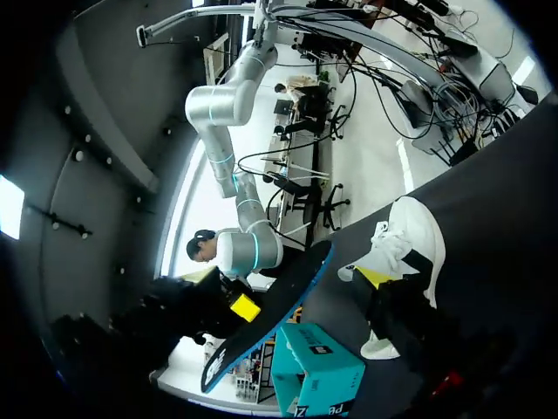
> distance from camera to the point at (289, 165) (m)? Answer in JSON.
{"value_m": 3.09}
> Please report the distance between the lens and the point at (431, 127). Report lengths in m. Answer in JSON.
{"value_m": 0.64}
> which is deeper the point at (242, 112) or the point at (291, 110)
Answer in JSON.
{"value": "point at (291, 110)"}
